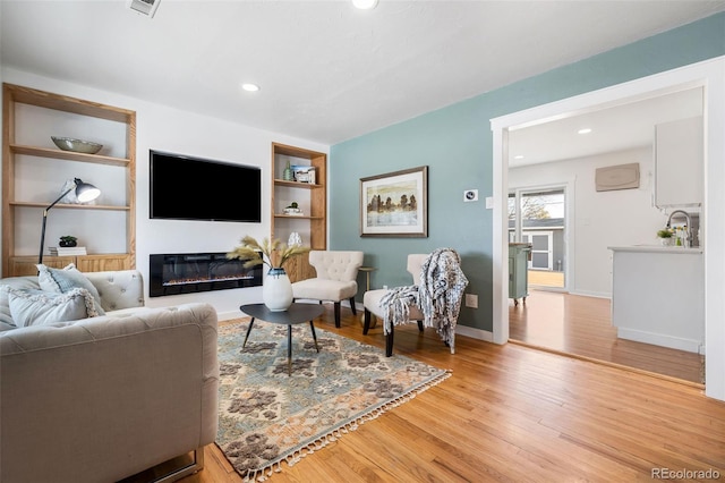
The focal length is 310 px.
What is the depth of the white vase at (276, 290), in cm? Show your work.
Edge pixels: (278, 268), (278, 312)
Physical size ≈ 35.3 cm
Size in pixels = 312 - 268 = 44 px
Depth = focal length · physical size / size in pixels = 310 · 35.3 / 44 = 248.7 cm
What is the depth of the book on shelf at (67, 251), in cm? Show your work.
Edge pixels: (49, 251), (86, 251)
Physical size ≈ 34.8 cm
Size in pixels = 86 - 49 = 37 px
Depth = focal length · physical size / size in pixels = 310 · 34.8 / 37 = 291.6 cm
